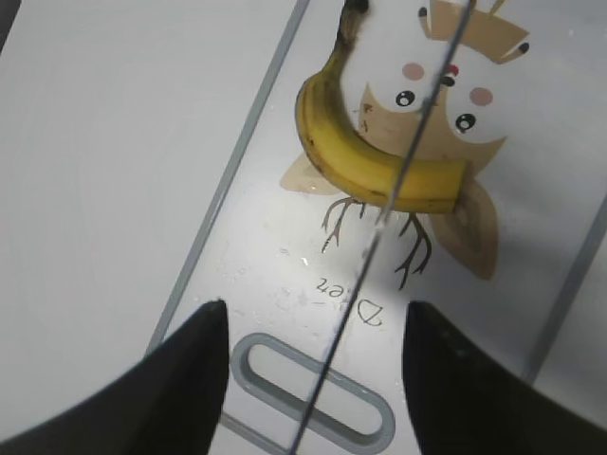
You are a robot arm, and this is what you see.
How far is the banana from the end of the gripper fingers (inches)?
6 inches
